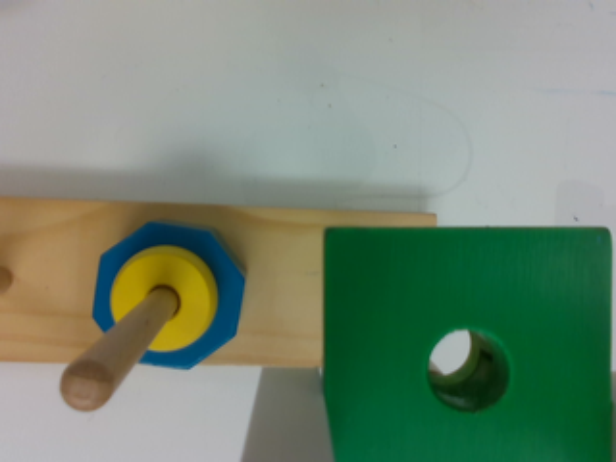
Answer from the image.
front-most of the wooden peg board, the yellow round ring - The yellow round ring
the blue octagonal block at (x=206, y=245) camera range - 286 mm
